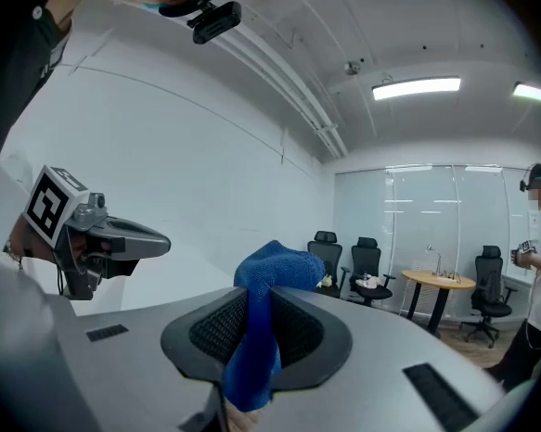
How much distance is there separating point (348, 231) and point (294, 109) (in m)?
2.271

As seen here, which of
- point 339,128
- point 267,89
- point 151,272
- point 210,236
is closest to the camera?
point 151,272

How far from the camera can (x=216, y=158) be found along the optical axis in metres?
1.163

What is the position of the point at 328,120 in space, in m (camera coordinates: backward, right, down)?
(-1.650, 0.793, -1.314)

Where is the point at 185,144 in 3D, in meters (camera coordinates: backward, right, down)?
(-0.950, -0.678, -0.582)

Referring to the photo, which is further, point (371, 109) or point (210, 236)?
point (371, 109)

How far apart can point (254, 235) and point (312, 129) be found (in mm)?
2328

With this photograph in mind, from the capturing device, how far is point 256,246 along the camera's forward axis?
5.045 feet

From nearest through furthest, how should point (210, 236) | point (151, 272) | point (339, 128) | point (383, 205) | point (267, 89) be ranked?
1. point (151, 272)
2. point (210, 236)
3. point (267, 89)
4. point (383, 205)
5. point (339, 128)

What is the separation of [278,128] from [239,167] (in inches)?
36.55

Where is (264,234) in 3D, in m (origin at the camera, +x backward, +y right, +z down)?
(-1.614, -0.075, 0.210)

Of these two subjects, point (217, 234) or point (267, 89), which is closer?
point (217, 234)

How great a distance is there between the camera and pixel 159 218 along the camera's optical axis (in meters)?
0.855

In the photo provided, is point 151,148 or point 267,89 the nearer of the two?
point 151,148

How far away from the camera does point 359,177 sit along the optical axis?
2235mm

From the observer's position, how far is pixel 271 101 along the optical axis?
1637mm

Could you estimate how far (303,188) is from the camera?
220.6 centimetres

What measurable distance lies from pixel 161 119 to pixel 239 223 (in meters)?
1.146

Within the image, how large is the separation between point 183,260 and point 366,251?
2358 mm

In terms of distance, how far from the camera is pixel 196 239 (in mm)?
1065

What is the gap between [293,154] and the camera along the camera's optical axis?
200.3 centimetres

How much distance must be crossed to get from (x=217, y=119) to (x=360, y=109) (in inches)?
99.31

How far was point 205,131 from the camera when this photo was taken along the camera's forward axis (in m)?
1.059
